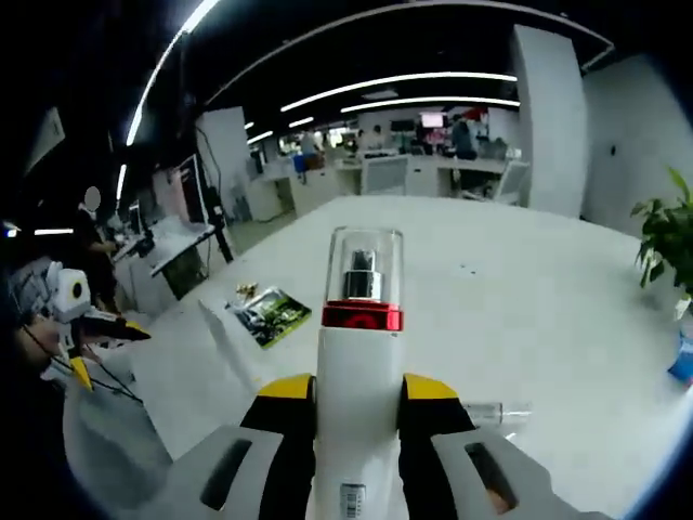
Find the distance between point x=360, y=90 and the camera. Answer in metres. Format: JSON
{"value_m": 4.15}
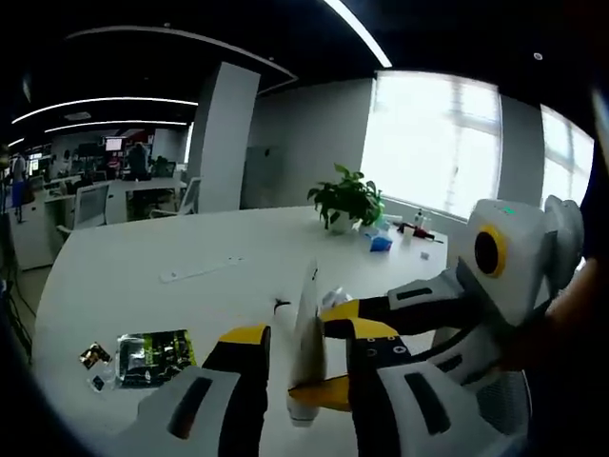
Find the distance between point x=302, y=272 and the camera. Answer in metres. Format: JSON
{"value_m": 0.61}
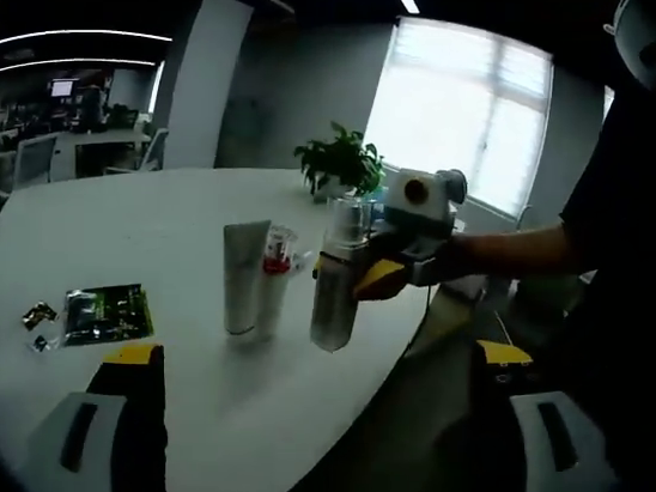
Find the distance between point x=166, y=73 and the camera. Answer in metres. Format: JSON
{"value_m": 2.10}
